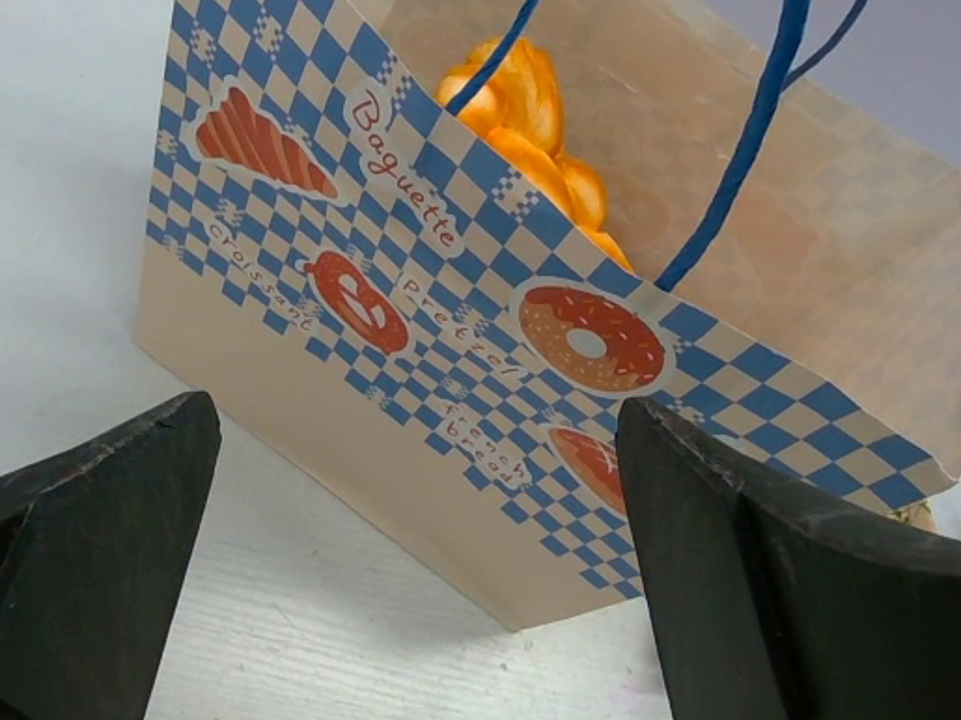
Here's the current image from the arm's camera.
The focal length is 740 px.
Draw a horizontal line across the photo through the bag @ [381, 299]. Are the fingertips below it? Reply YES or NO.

YES

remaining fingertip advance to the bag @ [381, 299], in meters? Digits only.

0.10

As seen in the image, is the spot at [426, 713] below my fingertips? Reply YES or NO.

YES

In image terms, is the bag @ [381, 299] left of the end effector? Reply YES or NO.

YES

